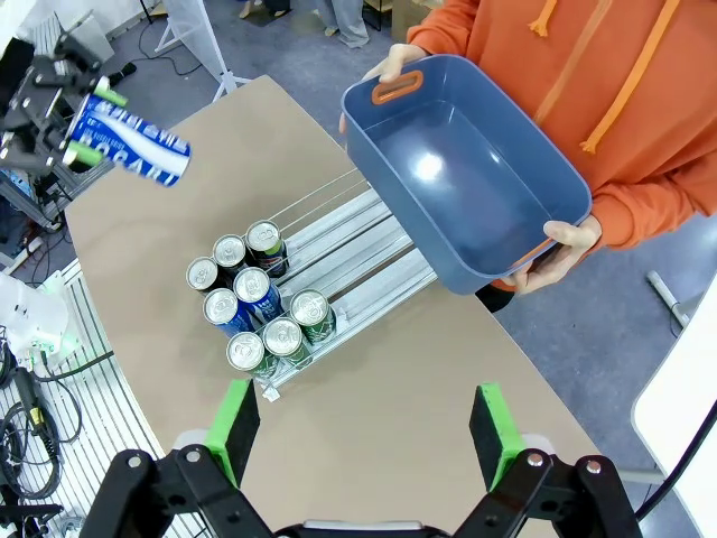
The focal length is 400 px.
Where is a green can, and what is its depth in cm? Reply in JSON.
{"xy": [248, 353], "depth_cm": 51.0}
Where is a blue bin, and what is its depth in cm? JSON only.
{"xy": [466, 173], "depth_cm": 53.0}
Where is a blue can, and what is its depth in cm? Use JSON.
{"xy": [148, 150], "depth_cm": 34.4}
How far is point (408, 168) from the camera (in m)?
0.537
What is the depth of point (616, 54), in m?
0.332
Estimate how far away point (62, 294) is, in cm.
82.4
